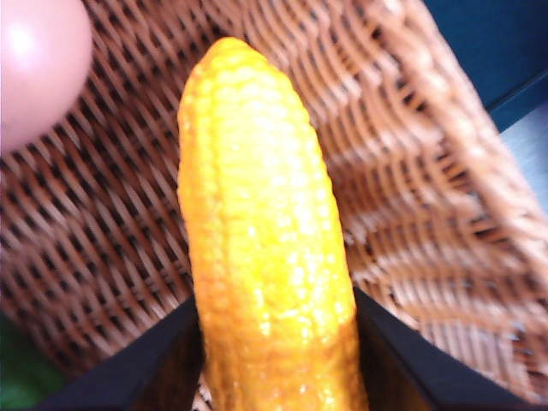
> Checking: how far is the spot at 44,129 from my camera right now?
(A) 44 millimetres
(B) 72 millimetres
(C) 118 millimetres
(C)
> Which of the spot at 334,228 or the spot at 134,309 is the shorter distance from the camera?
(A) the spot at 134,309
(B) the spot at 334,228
(B)
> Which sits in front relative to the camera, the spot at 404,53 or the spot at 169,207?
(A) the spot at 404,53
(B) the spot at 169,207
(A)
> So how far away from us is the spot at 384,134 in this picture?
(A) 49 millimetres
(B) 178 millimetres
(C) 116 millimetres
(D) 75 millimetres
(C)
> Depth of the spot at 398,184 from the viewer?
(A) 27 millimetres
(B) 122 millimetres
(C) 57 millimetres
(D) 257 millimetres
(B)
